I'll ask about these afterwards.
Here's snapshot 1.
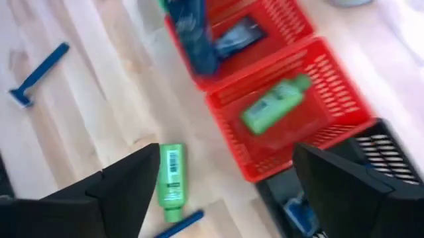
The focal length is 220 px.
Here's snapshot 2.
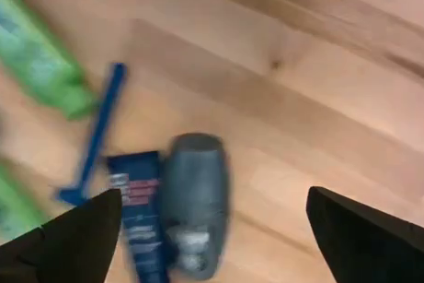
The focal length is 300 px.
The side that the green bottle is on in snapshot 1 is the right.
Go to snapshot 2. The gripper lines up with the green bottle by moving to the left.
